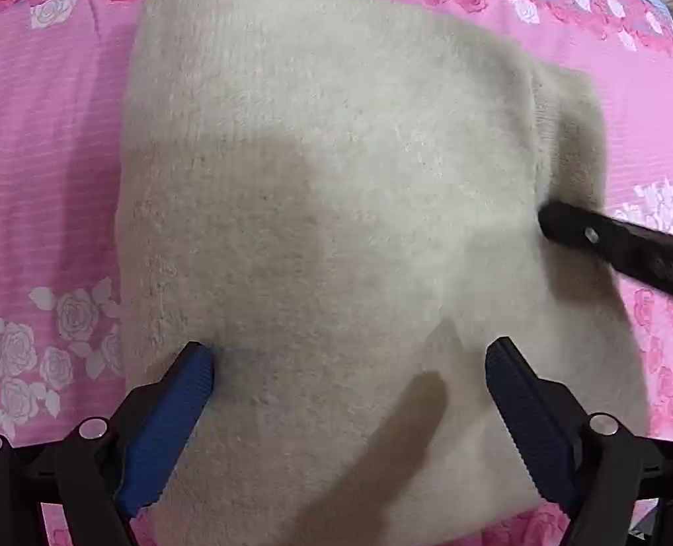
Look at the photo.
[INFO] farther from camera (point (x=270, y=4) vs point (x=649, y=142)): Point (x=649, y=142).
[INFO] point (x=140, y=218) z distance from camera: 136 mm.
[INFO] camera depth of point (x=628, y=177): 273 mm.
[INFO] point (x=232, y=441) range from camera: 128 mm.
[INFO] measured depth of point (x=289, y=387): 135 mm.
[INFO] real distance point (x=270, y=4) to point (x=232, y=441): 177 mm.
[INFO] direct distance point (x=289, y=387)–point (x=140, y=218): 81 mm.
